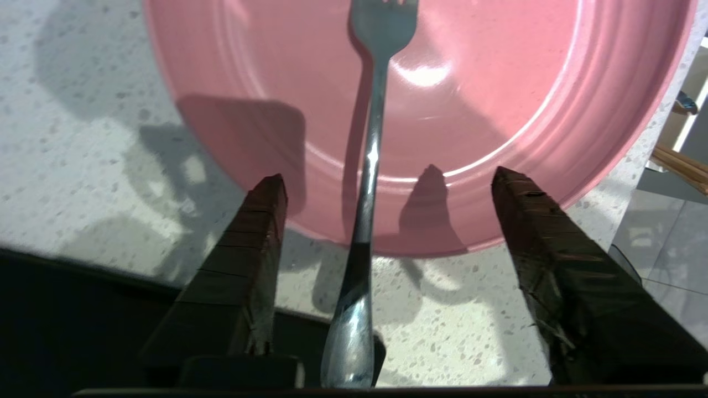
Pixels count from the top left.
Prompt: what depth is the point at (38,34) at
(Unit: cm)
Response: 15.0 cm

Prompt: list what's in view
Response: A pink plate, a metal fork, a speckled countertop, two dark gripper fingers, and some partly visible items and grey tiles at the right edge.

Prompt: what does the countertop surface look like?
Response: It's a pale surface covered in small grey and brown speckles.

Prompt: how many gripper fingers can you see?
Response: Two

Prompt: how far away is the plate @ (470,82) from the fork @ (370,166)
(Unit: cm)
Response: 5.4 cm

